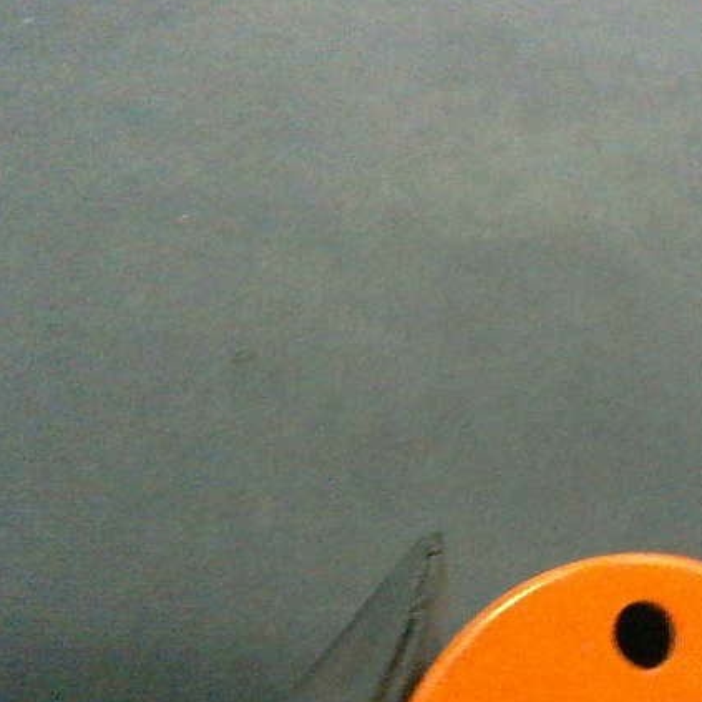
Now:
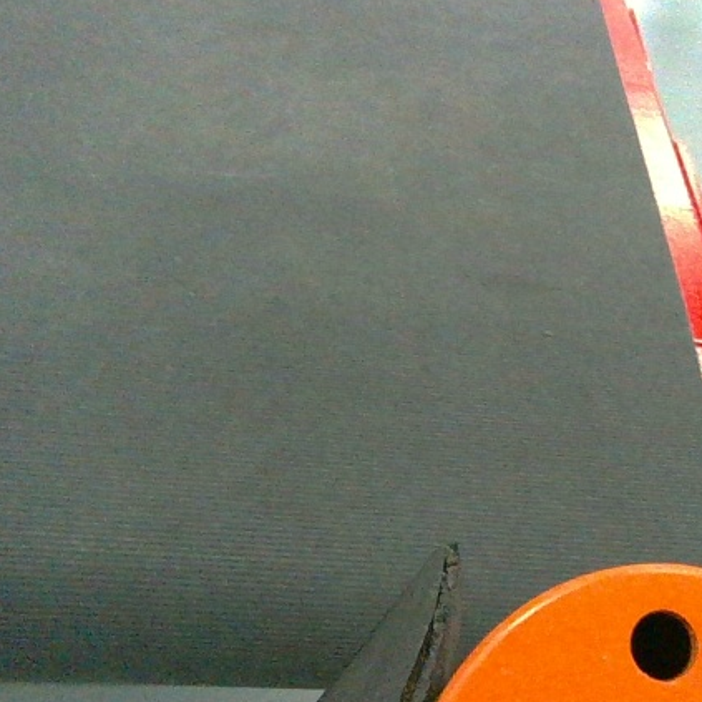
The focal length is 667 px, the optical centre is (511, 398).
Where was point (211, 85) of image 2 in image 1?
[433, 140]
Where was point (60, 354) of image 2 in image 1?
[418, 425]
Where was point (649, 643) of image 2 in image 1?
on the gripper
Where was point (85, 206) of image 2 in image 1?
[376, 271]
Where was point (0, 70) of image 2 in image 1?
[245, 131]
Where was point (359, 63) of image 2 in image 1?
[552, 114]
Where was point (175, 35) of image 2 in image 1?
[379, 88]
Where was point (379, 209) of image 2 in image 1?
[633, 268]
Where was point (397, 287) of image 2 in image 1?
[681, 349]
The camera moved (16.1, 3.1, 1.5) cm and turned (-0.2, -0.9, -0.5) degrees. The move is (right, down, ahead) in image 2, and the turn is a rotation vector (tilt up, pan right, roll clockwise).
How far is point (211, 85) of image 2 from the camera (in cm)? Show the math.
Match in image 1: (433, 140)
Lens distortion: small
With the camera's turn undone = (433, 140) rotated by (0.2, 0.9, 0.5) degrees = (446, 137)
Parallax in x = 446 - 211 = 235 px
Pixels from centre = 446 - 511 = -65 px
Depth = (focal length × move right - pixels from centre × move ahead) / parallax = (667 × 16.1 - (-65) × 1.5) / 235 = (10738.7 - (-97.5)) / 235 = 10836.2 / 235 = 46.1 cm
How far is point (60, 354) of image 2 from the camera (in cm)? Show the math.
Match in image 1: (418, 425)
Lens distortion: small
With the camera's turn undone = (418, 425) rotated by (0.2, 0.9, 0.5) degrees = (428, 422)
Parallax in x = 428 - 60 = 368 px
Pixels from centre = 428 - 511 = -83 px
Depth = (focal length × move right - pixels from centre × move ahead) / parallax = (667 × 16.1 - (-83) × 1.5) / 368 = (10738.7 - (-124.5)) / 368 = 10863.2 / 368 = 29.5 cm
